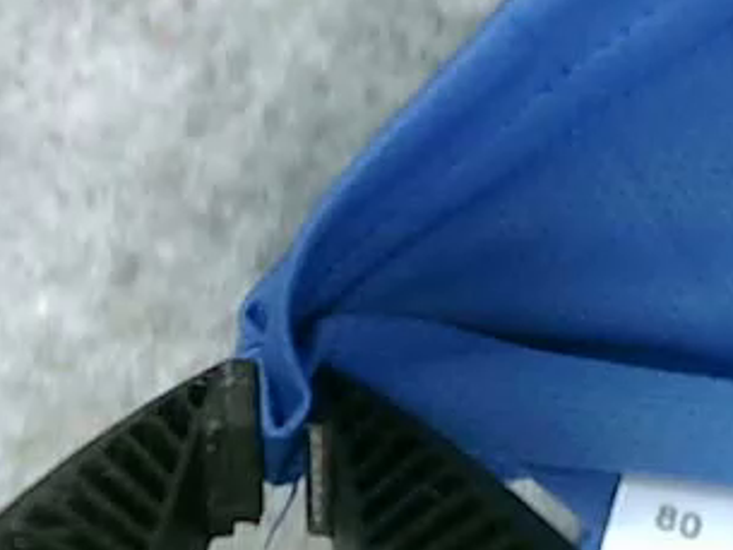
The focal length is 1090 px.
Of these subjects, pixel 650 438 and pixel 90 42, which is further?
pixel 650 438

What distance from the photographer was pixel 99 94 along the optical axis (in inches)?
4.49

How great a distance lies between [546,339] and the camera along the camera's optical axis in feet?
0.425

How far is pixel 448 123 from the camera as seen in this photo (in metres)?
0.113

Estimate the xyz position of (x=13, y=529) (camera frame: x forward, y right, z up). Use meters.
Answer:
(0.098, -0.031, -0.023)

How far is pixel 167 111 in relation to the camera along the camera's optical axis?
11.5 centimetres

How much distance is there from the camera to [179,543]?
0.105 meters

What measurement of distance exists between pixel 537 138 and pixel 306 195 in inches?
1.02

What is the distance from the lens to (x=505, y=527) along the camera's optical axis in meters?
0.101

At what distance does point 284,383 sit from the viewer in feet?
0.402

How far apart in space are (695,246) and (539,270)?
0.017 m

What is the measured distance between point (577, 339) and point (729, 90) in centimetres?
3.3

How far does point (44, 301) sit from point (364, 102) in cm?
4.5

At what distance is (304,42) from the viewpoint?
0.112m

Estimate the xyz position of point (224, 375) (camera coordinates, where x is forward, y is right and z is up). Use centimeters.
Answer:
(12.2, -1.6, -1.1)

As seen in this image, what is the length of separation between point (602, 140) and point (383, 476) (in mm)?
42

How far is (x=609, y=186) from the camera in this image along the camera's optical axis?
11.9 cm

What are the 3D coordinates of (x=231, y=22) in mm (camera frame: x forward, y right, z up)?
(111, -14, 26)
